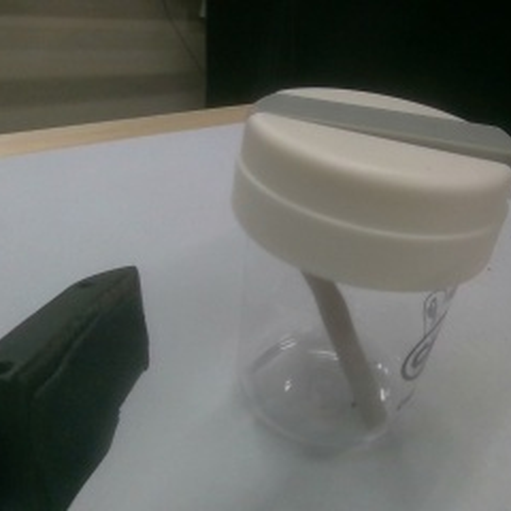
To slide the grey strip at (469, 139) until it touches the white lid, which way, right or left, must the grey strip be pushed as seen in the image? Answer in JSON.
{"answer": "left"}

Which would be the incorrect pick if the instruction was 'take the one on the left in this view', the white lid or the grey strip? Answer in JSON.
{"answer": "the grey strip"}

